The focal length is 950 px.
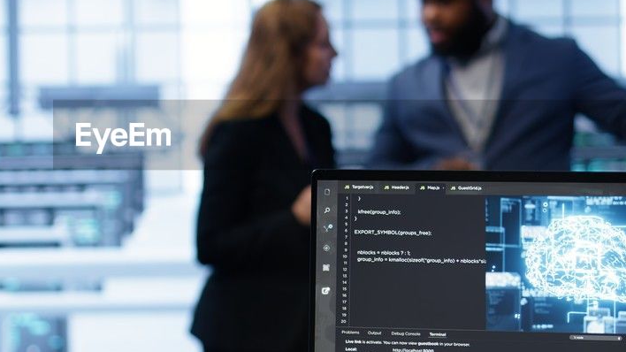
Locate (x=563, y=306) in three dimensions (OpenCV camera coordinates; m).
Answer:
(0.27, 0.14, 1.07)

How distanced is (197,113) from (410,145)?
481 mm

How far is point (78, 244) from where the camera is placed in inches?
216

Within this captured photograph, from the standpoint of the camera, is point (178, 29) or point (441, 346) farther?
point (178, 29)

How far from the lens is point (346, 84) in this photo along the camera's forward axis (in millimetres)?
3691

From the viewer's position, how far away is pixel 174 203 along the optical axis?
4006 mm

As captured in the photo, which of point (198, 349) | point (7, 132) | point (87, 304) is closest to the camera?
point (87, 304)

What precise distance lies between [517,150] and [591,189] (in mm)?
501

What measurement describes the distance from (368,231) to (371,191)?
0.15 feet

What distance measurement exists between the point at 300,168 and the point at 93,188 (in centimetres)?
535

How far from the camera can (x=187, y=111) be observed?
6.23 ft

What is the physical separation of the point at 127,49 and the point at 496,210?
3.33 metres

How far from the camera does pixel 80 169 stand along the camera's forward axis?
22.8 ft

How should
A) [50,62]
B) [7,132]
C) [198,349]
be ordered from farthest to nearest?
[7,132] → [198,349] → [50,62]

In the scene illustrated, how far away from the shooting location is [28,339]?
390 cm

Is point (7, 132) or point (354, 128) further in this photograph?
point (7, 132)

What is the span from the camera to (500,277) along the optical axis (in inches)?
42.5

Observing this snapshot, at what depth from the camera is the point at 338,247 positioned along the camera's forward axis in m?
1.09

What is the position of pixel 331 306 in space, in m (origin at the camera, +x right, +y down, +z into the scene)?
(0.02, 0.15, 1.08)

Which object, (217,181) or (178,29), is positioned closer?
(217,181)

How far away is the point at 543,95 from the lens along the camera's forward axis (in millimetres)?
1575

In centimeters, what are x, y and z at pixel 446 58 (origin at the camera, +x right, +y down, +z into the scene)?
(22, -20, 160)

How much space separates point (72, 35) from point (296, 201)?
8.86 ft
